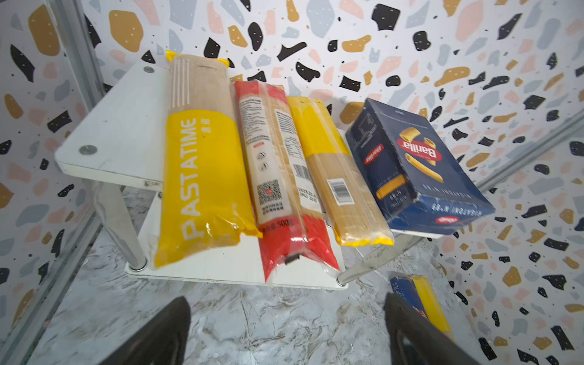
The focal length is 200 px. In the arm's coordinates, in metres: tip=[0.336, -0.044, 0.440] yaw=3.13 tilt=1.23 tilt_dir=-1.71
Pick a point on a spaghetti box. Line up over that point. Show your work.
Spaghetti box: at (429, 198)
Where the gripper would land: below the picture
Gap right in the picture ≈ 0.187 m
Gap up in the picture ≈ 0.132 m
Picture right, in the arm's axes = (cos(yaw), sin(yaw)) = (cos(3.13), sin(3.13)) = (-1.000, 0.012)
Picture up, in the arm's axes = (-sin(yaw), cos(yaw)) = (-0.012, -1.000)
Move = gap right × picture right + gap up × picture up = 0.187 × (-1.000, 0.012) + 0.132 × (-0.012, -1.000) = (-0.189, -0.130) m
Target = tip + move = (0.336, -0.044) + (-0.189, -0.130) = (0.147, -0.174) m
Length of the move = √((-0.189)² + (-0.130)²) = 0.229 m
Lined up before moving (within 0.02 m)? 0.229 ≥ 0.02, so no
